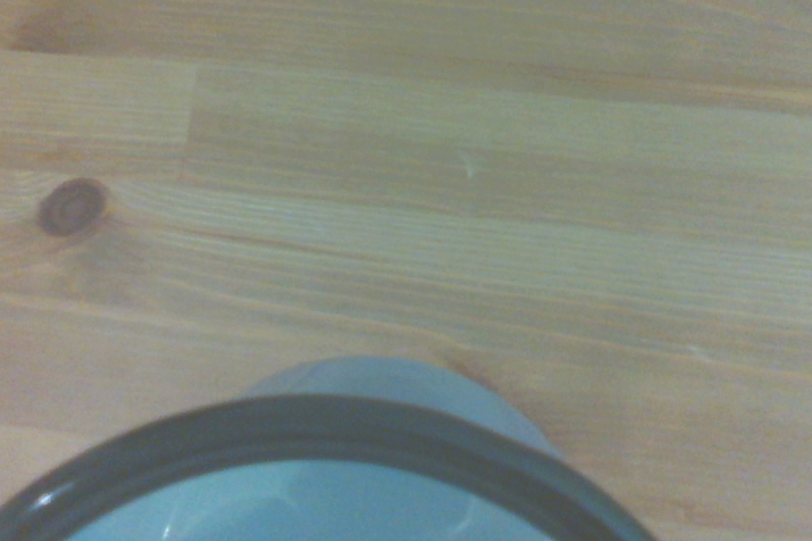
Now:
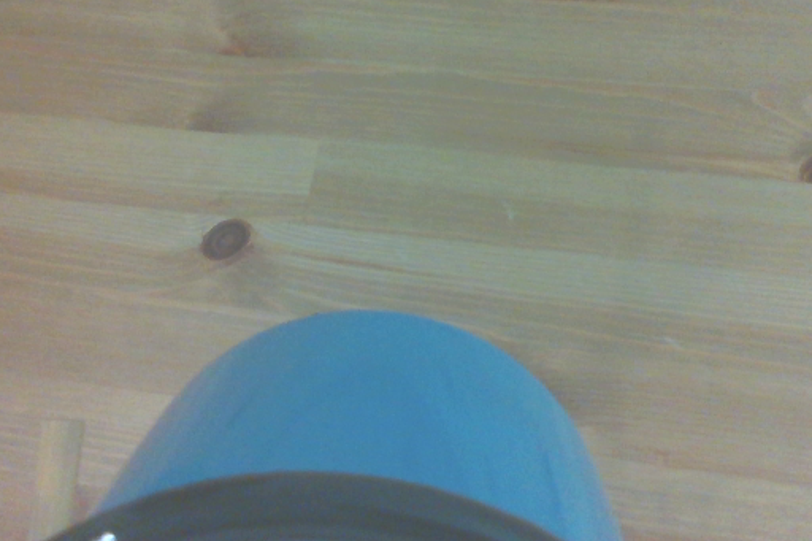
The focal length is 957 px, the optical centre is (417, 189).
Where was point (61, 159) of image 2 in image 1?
out of view
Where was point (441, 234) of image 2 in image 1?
[374, 198]
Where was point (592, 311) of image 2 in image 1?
[585, 308]
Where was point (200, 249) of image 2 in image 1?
[37, 221]
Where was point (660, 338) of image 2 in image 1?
[681, 346]
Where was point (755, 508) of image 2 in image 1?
out of view
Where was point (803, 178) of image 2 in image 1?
out of view
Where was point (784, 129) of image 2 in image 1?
out of view
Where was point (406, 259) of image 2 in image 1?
[325, 235]
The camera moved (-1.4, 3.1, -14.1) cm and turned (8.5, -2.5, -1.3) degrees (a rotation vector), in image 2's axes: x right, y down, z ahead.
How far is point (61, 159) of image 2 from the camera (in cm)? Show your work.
In image 1: out of view, so can't triangulate
Depth: about 52.5 cm
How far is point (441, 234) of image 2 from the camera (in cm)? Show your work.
In image 1: (374, 198)
Lens distortion: small
Without the rotation = (374, 198) rotated by (-8.5, 2.5, 1.3) degrees = (414, 341)
Shift in y = 341 - 234 = 107 px
Pixels from centre = 341 - 189 = 152 px
Depth = (focal length * move down - pixels from centre * move ahead) / shift = (957 * 3.1 - 152 * (-14.1)) / 107 = (2966.7 - (-2143.2)) / 107 = 5109.9 / 107 = 47.8 cm
